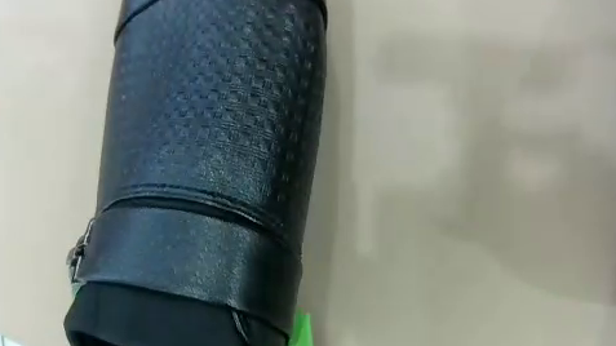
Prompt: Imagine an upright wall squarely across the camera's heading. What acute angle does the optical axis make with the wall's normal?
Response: 73°

